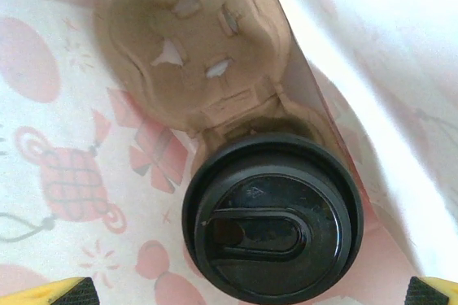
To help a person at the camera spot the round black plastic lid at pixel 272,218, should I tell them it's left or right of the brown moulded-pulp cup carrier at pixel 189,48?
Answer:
right
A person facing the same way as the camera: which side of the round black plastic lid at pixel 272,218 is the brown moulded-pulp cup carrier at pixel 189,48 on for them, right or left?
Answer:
left
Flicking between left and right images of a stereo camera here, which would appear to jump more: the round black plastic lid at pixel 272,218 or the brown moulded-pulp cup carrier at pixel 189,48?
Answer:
the round black plastic lid
